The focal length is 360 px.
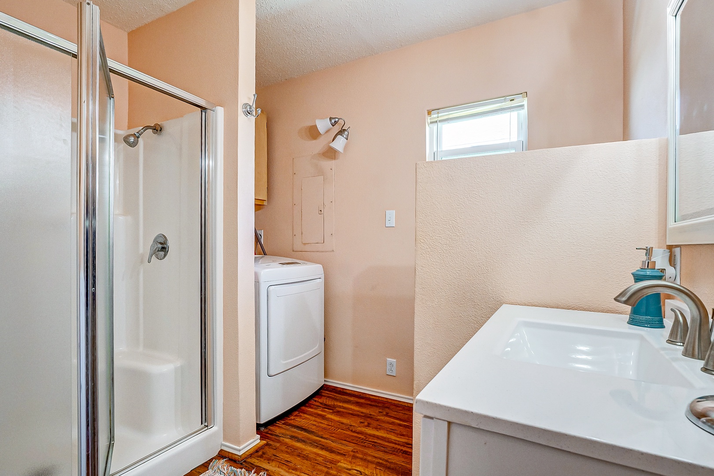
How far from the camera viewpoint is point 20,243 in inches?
48.2

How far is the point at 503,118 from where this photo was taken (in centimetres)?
218

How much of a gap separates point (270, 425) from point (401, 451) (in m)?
0.76

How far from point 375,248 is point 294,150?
104cm

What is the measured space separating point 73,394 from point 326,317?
163cm

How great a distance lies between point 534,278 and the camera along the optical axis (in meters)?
1.26

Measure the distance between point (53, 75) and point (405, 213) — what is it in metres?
1.84

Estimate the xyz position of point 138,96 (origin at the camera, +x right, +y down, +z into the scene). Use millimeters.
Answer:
(-1252, -807, 2049)

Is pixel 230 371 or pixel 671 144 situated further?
pixel 230 371

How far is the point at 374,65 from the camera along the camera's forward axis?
8.28ft

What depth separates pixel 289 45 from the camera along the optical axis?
238 centimetres

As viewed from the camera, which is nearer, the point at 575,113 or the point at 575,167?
the point at 575,167

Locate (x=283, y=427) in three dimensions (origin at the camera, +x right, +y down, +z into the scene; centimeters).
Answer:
(-41, 106, 201)

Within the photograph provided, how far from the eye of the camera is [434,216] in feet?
4.56

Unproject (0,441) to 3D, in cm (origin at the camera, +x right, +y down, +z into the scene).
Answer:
(-120, 68, 120)

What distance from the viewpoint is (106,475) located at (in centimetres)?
102

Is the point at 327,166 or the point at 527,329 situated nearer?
the point at 527,329

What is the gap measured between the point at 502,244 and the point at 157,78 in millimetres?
2179

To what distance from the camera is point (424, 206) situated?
1.41 m

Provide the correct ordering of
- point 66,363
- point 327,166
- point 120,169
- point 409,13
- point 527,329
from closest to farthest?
1. point 527,329
2. point 66,363
3. point 120,169
4. point 409,13
5. point 327,166

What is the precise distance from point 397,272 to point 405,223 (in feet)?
1.11

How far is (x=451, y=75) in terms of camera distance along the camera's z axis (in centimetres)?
227

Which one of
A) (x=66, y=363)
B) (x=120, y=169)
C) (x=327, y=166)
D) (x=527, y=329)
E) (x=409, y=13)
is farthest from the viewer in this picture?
(x=327, y=166)
